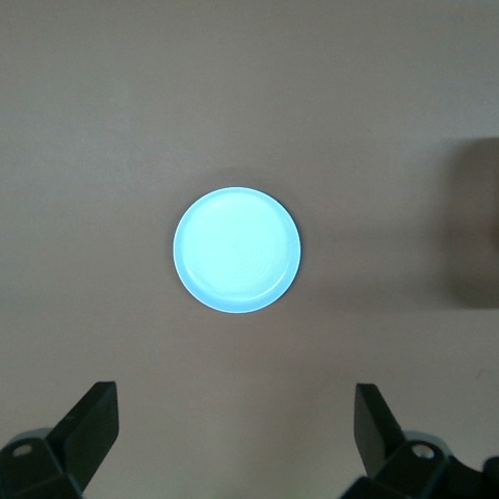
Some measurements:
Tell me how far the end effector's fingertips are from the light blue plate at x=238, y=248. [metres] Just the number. 0.445
